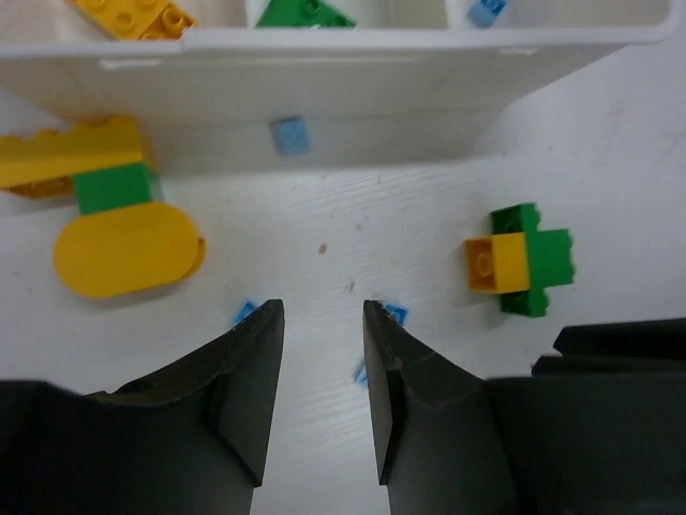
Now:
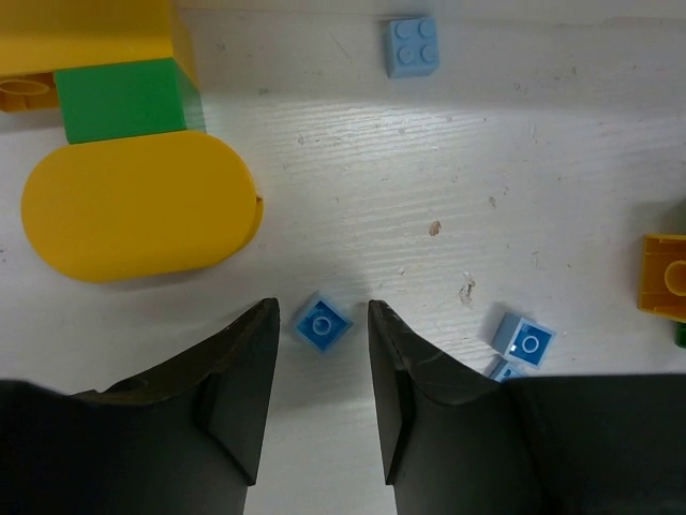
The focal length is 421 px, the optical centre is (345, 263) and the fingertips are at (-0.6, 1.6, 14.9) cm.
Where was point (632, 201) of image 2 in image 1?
[453, 219]
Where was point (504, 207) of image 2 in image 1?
[367, 231]
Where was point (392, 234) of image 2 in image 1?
[294, 255]
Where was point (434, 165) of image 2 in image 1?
[317, 208]
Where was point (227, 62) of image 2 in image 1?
[175, 157]
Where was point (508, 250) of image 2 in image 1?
[374, 258]
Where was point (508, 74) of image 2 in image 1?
[358, 147]
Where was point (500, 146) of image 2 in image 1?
[358, 192]
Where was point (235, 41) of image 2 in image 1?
[179, 144]
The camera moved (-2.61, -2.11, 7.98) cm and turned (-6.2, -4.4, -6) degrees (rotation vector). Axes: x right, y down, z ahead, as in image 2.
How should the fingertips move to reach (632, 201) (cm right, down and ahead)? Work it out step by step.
Same point in image 1: (453, 219)
Lens distortion: small
With the camera's turn undone = (453, 219) rotated by (6.2, 4.4, 6) degrees = (497, 185)
Parallax in x = 497 - 632 = -135 px
Pixels from centre = 497 - 345 = 152 px
Depth = (focal length · move right - pixels from centre · move ahead) / parallax = (421 · (-2.61) - 152 · 7.98) / (-135) = (-1098.81 - 1212.96) / (-135) = -2311.77 / (-135) = 17.1 cm
Right of the camera ≈ 11.9 cm
Down from the camera ≈ -2.6 cm
Offset = (right, down, depth) - fingertips = (11.9, -2.6, 17.1) - (-0.6, 1.6, 14.9) = (12.5, -4.2, 2.2) cm
If I closed now, would that point be between the fingertips? no
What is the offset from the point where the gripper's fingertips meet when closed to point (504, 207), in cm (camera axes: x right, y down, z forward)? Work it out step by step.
Same point in image 1: (367, 231)
Lens distortion: small
With the camera's turn undone = (367, 231) rotated by (6.2, 4.4, 6) degrees = (406, 189)
Parallax in x = 406 - 504 = -98 px
Pixels from centre = 406 - 345 = 61 px
Depth = (focal length · move right - pixels from centre · move ahead) / parallax = (421 · (-2.61) - 61 · 7.98) / (-98) = (-1098.81 - 486.78) / (-98) = -1585.59 / (-98) = 16.2 cm
Right of the camera = (x - centre x) · depth / focal length = (504 - 345) · 16.2 / 421 = 6.1 cm
Down from the camera = (y - centre y) · depth / focal length = (207 - 263) · 16.2 / 421 = -2.2 cm
Offset = (right, down, depth) - fingertips = (6.1, -2.2, 16.2) - (-0.6, 1.6, 14.9) = (6.7, -3.8, 1.3) cm
If I closed now, would that point be between the fingertips? no
